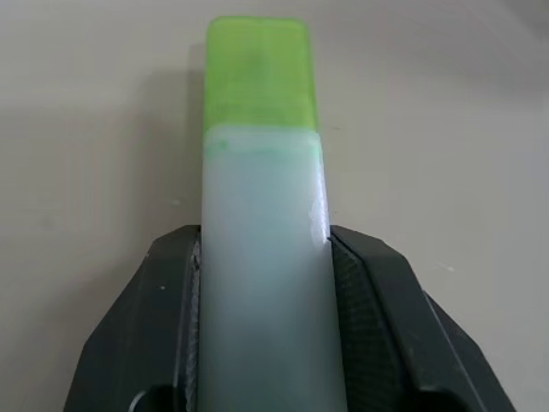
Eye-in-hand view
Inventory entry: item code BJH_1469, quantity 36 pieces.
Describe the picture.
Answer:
Two black gripper fingers hold a flat, pale object with a bright green cap-like end, above a plain off-white surface.
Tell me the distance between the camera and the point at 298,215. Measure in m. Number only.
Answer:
0.089
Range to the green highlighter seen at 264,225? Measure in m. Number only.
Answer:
0.087
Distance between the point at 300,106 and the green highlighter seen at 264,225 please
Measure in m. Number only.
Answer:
0.027
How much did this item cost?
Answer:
Can't tell from the photo.
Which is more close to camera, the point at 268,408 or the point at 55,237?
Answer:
point at 268,408
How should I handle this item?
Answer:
Hold it by its pale body with gentle pressure, and avoid pulling on the green end.
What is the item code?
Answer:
BJH_1469
